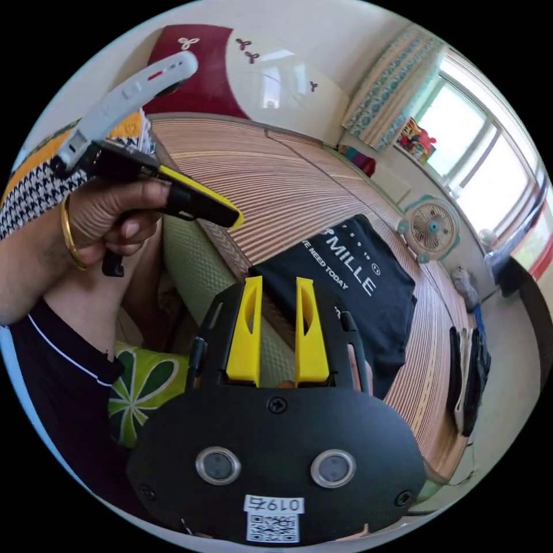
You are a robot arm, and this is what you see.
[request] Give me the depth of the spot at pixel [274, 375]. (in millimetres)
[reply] 231 millimetres or so.
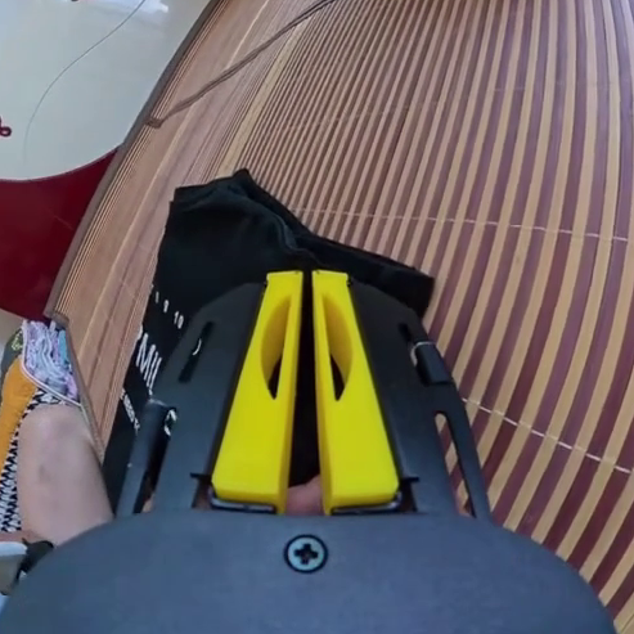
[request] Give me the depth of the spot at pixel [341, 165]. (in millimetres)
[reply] 275 millimetres or so.
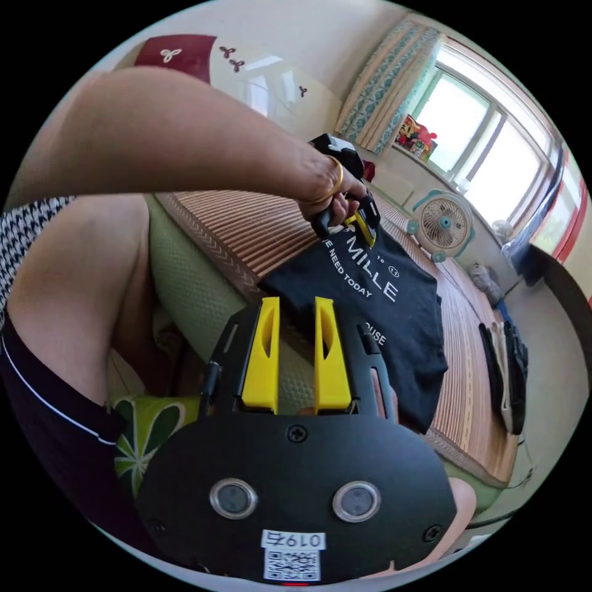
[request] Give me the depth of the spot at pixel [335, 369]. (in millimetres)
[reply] 71 millimetres or so.
